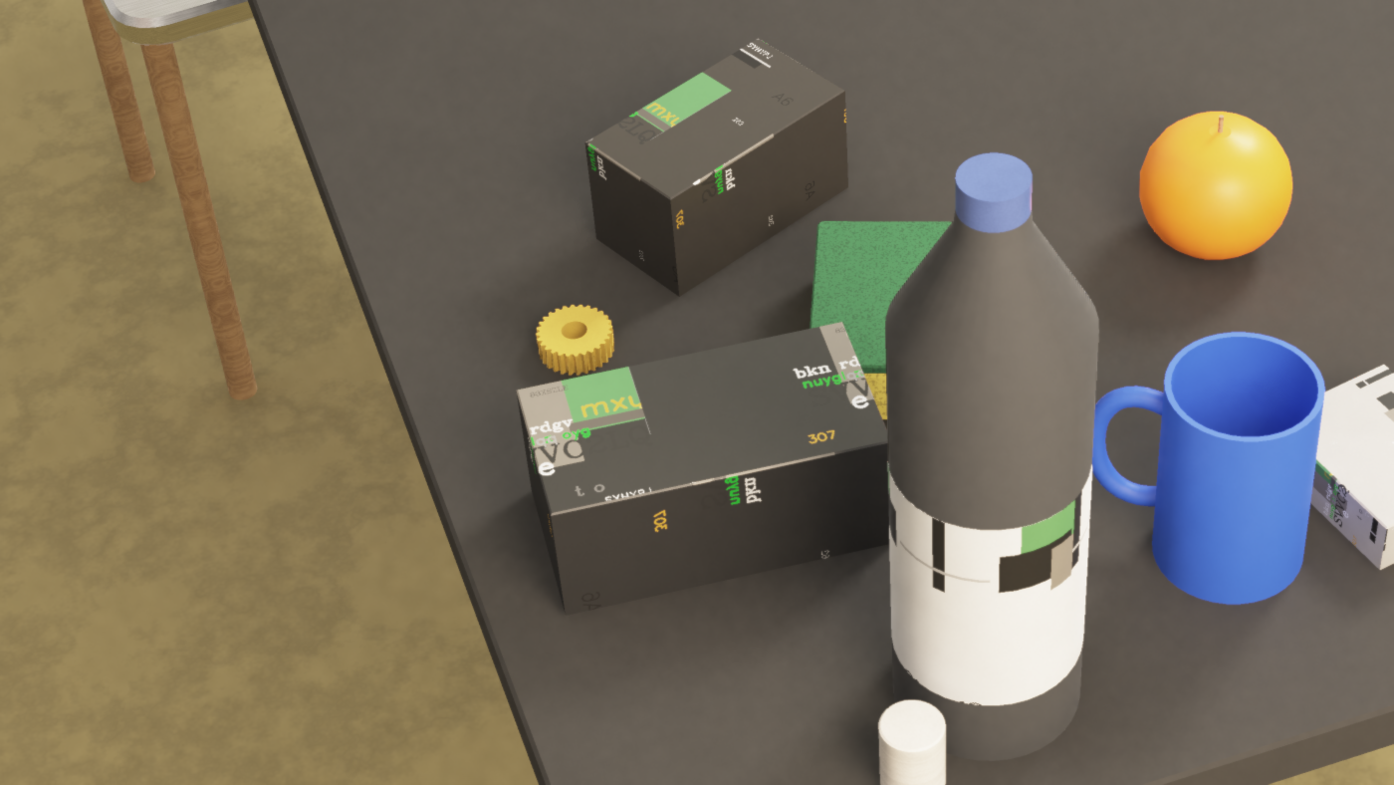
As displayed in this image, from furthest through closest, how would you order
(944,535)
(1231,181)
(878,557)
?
(1231,181) > (878,557) > (944,535)

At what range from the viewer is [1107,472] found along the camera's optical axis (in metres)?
1.32

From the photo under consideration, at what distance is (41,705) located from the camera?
2.41 metres

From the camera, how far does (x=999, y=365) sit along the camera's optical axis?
1086 millimetres

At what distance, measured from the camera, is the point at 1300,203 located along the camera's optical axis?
4.981 ft

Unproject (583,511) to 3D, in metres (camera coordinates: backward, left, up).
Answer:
(-1.285, 0.053, -0.056)

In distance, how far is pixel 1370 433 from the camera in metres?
1.34

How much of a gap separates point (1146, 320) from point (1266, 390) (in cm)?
16.4

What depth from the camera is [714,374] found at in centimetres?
134.3

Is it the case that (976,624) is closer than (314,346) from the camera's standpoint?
Yes

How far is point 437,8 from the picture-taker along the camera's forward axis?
1705mm

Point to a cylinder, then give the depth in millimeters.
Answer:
(912, 744), 1208 millimeters

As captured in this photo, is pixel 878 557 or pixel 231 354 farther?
pixel 231 354

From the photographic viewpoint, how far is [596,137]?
1487 mm

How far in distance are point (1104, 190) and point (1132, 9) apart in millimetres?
174

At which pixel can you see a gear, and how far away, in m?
(575, 340), 1.455 m

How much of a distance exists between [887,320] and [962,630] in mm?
154

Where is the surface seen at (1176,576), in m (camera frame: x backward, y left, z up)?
(-1.316, -0.232, -0.089)

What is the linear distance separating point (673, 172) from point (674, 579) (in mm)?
246
